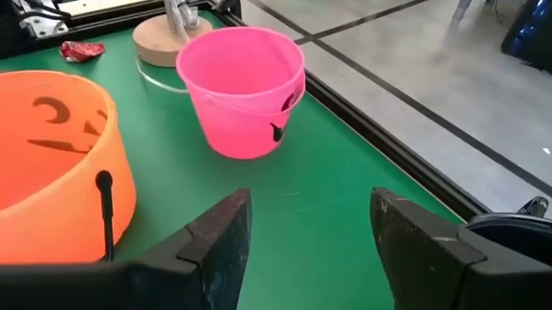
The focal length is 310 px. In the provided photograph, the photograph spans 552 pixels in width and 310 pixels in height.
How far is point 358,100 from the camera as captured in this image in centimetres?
184.6

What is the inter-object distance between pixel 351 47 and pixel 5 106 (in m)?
2.25

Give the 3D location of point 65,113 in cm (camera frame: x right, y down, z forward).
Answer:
(-21.7, -4.3, 32.3)

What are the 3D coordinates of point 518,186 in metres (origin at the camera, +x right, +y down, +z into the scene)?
(1.175, 0.151, 1.473)

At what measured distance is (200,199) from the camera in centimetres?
36.4

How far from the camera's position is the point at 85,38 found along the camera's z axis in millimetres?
586

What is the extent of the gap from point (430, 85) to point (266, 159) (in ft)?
6.34

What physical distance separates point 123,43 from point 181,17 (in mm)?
136

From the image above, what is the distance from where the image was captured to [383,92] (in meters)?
1.91

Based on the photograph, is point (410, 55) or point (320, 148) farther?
point (410, 55)

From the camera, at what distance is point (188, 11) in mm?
547

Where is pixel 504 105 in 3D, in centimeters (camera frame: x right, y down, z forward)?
(142.3, -30.6, 188.4)

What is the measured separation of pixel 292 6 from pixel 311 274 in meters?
2.77

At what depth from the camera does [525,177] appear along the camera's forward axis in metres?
1.51

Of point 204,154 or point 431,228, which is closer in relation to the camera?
point 431,228

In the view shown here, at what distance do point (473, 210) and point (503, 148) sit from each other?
5.360ft

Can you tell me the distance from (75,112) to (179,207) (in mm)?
146

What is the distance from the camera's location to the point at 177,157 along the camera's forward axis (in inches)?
15.97

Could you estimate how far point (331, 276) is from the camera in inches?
12.20

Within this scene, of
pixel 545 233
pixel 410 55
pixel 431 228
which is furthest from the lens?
pixel 410 55

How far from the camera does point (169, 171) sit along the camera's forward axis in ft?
1.28

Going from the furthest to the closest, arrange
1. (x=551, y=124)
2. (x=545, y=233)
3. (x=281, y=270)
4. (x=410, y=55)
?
(x=410, y=55) → (x=551, y=124) → (x=281, y=270) → (x=545, y=233)

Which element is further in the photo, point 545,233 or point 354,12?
point 354,12
